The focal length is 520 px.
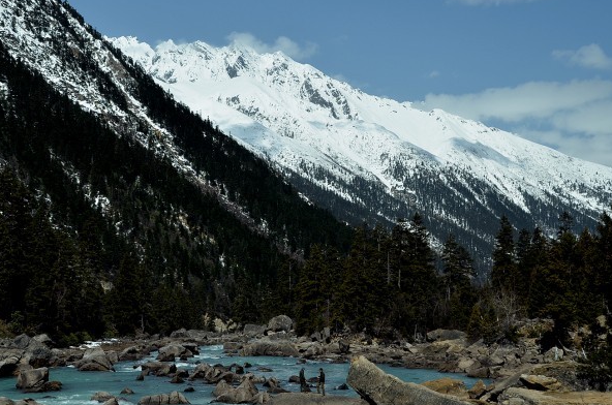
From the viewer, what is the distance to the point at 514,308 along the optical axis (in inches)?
3072

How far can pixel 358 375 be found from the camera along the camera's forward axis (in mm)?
26107

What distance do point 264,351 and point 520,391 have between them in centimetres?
4841

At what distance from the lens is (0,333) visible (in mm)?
62784

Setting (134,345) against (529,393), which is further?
(134,345)

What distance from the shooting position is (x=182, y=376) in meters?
46.1

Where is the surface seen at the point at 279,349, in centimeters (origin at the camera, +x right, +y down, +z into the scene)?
(-363, 2003, 7084)

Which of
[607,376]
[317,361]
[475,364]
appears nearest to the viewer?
[607,376]

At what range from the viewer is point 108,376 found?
46.0 metres

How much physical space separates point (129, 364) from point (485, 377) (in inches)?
1442

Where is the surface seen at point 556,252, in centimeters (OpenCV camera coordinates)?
(3216, 649, 6857)

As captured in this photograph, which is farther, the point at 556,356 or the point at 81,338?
the point at 81,338

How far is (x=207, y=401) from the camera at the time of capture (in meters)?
34.9

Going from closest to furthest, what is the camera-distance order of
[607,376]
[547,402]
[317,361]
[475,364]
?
[547,402] → [607,376] → [475,364] → [317,361]

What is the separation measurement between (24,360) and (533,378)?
42085 millimetres

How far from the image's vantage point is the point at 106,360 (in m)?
52.3

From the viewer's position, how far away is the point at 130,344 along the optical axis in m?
77.5

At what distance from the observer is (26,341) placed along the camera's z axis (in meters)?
58.5

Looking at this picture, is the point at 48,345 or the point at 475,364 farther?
the point at 48,345

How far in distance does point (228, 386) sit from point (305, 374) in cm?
1341

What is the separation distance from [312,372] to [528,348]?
28.8m

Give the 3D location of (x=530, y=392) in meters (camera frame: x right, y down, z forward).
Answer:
(11.15, 9.44, 26.36)

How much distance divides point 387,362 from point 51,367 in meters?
35.8
